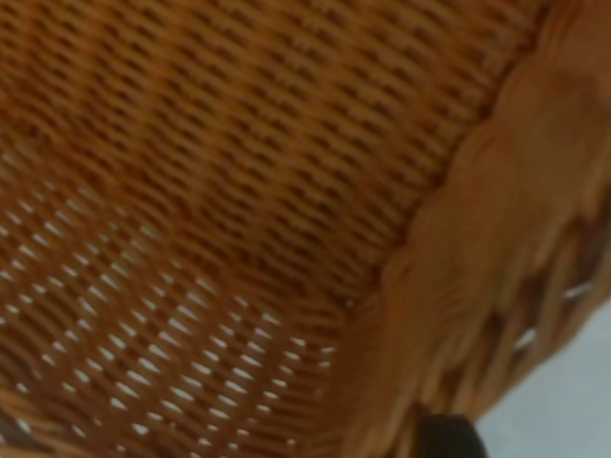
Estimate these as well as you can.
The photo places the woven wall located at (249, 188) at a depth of 10.5 in.
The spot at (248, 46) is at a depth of 10.0 in.
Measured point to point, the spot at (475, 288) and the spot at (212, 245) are 4.6 in apart.
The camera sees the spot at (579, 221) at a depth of 6.0 in.
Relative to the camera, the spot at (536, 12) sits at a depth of 8.8 in.
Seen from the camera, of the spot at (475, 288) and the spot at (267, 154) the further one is the spot at (267, 154).
